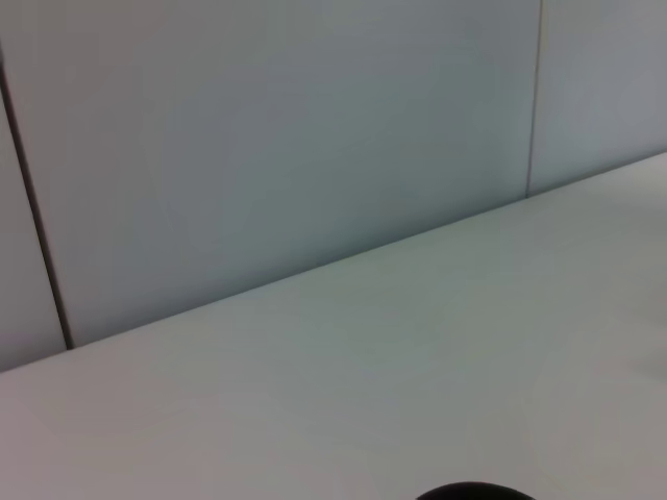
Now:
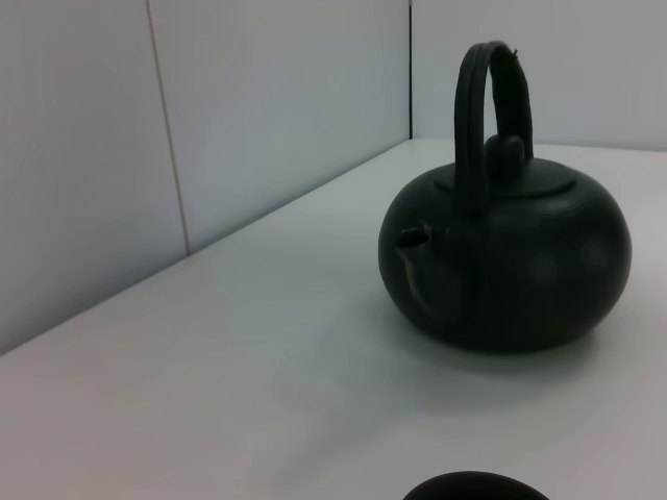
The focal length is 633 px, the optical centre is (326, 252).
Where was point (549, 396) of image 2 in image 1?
out of view
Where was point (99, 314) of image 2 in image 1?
[457, 228]
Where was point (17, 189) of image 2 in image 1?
[418, 113]
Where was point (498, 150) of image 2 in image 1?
out of view
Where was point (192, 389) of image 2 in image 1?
[552, 292]
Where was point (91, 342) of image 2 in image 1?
[455, 246]
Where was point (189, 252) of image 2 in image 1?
[528, 194]
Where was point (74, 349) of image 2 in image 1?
[442, 249]
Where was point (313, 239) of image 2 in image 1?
[656, 197]
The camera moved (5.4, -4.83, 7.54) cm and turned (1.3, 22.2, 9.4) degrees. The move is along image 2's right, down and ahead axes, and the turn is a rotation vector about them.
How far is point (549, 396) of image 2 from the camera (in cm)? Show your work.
In image 1: out of view, so can't triangulate
Depth by eye ≈ 30.5 cm
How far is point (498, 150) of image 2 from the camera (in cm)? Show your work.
In image 1: out of view, so can't triangulate
Depth by eye ≈ 32.7 cm
